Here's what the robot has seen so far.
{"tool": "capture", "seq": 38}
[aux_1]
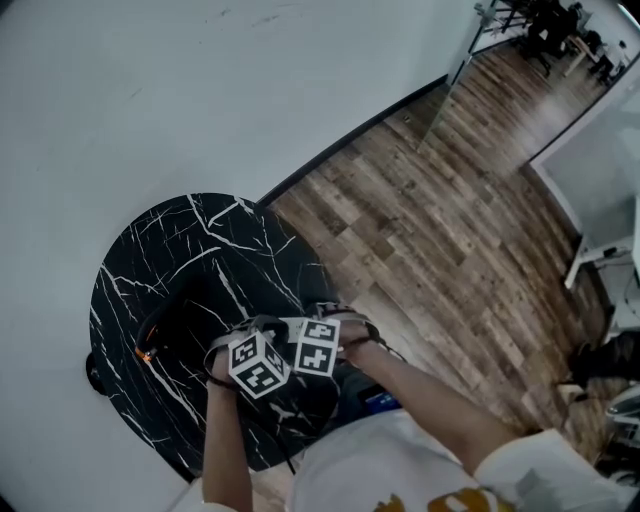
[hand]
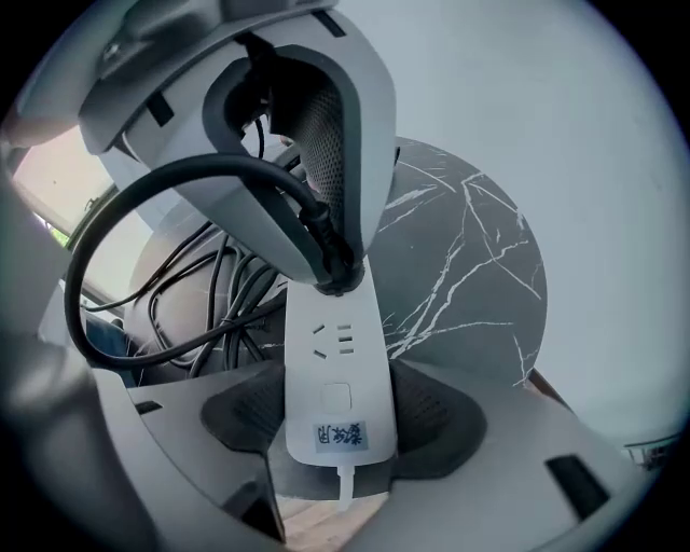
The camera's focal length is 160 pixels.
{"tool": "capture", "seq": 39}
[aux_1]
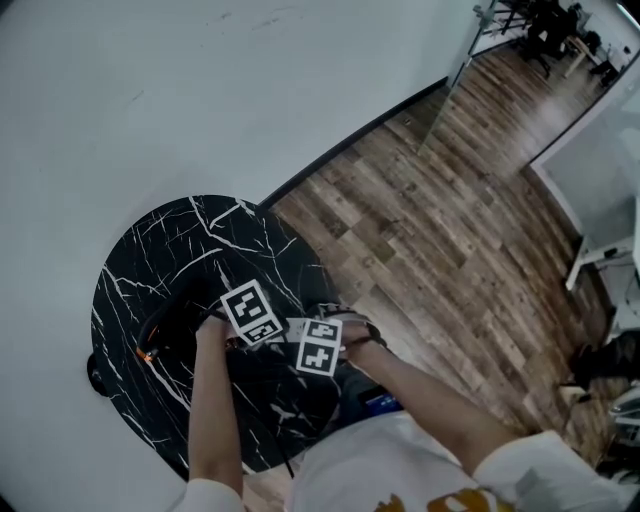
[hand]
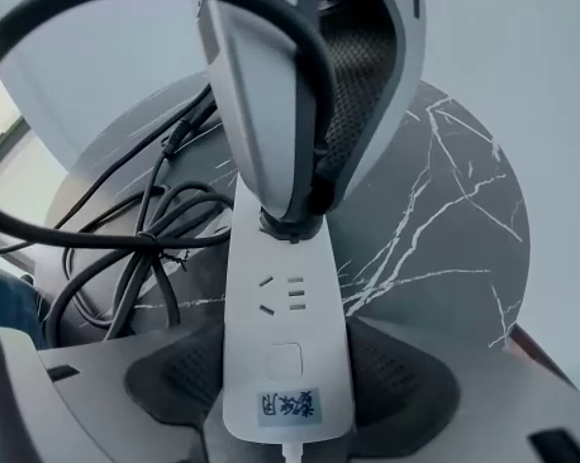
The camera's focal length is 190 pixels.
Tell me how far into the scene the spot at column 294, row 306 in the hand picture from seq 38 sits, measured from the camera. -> Approx. 3.2in.
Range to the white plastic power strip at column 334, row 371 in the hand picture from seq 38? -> Approx. 2.5in.
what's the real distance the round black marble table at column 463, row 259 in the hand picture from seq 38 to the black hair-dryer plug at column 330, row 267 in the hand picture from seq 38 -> Approx. 5.7in.
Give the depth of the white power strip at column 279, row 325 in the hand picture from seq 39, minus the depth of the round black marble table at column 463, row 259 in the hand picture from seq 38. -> -3.0in.
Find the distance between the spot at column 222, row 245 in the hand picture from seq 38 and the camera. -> Approx. 6.6in.
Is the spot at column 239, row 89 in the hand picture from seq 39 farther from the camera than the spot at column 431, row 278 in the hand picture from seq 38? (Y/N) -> N.
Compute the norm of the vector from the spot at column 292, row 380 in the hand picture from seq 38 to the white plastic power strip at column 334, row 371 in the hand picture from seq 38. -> Approx. 0.7in.
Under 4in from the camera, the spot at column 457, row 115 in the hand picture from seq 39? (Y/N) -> N.
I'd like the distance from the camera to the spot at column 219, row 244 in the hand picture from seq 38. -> Approx. 7.1in.
